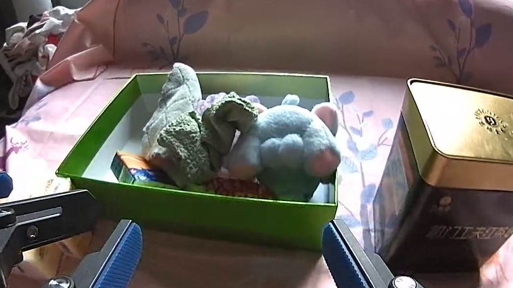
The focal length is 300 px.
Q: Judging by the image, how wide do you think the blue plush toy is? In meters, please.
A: 0.079 m.
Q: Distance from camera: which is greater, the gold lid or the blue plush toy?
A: The blue plush toy.
